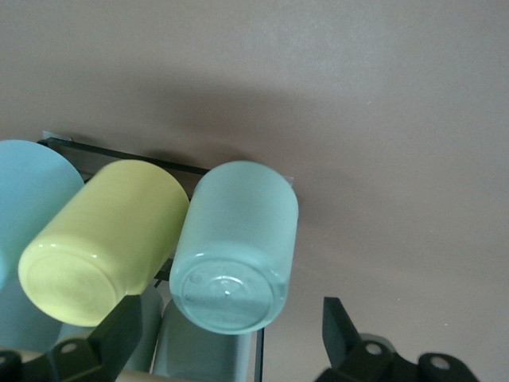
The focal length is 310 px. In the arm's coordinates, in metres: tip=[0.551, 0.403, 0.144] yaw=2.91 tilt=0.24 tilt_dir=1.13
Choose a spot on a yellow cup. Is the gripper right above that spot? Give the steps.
Yellow cup: pixel (99, 252)
Going straight down, the gripper lands at: (236, 304)
Gap right in the image ≈ -0.060 m
Gap up in the image ≈ 0.038 m
Image right, in the arm's axes = (cos(yaw), sin(yaw)) = (cos(2.91), sin(2.91)) = (-0.973, 0.230)
Image up, in the arm's axes = (-sin(yaw), cos(yaw)) = (-0.230, -0.973)
Move = gap right * image right + gap up * image up = -0.060 * (-0.973, 0.230) + 0.038 * (-0.230, -0.973) = (0.050, -0.051) m
Target = tip + move = (0.551, 0.403) + (0.050, -0.051) = (0.601, 0.352) m
Distance to move = sqrt(0.050^2 + (-0.051)^2) = 0.071 m
Lined up (within 0.02 m)? 0.071 >= 0.02, so no
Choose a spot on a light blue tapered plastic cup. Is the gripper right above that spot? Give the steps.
Light blue tapered plastic cup: pixel (234, 255)
Going straight down, the gripper lands at: (236, 304)
Gap right in the image ≈ 0.000 m
Gap up in the image ≈ 0.037 m
Image right, in the arm's axes = (cos(yaw), sin(yaw)) = (cos(2.91), sin(2.91)) = (-0.973, 0.230)
Image up, in the arm's axes = (-sin(yaw), cos(yaw)) = (-0.230, -0.973)
Move = gap right * image right + gap up * image up = 0.000 * (-0.973, 0.230) + 0.037 * (-0.230, -0.973) = (-0.009, -0.036) m
Target = tip + move = (0.551, 0.403) + (-0.009, -0.036) = (0.542, 0.367) m
Distance to move = sqrt((-0.009)^2 + (-0.036)^2) = 0.037 m
Lined up (within 0.02 m)? 0.037 >= 0.02, so no
